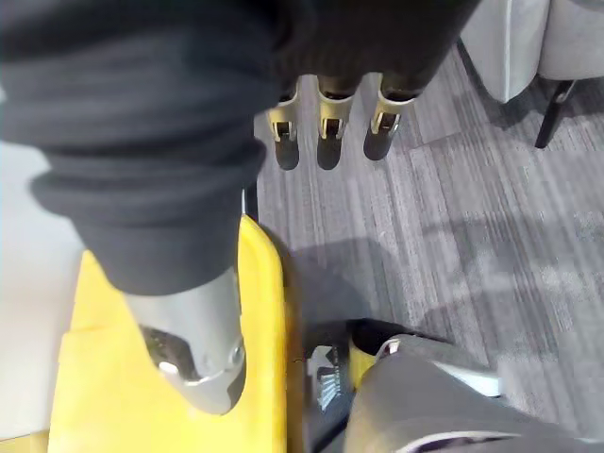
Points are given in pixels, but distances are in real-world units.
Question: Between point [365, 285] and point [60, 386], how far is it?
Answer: approximately 51.7 cm

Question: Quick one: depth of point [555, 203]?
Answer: approximately 50.2 cm

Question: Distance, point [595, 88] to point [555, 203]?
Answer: approximately 24.0 cm

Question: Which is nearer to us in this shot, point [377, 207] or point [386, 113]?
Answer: point [386, 113]

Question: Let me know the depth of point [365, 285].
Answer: approximately 61.9 cm

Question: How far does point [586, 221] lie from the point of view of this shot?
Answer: approximately 47.4 cm

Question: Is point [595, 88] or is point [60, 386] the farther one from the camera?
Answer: point [595, 88]

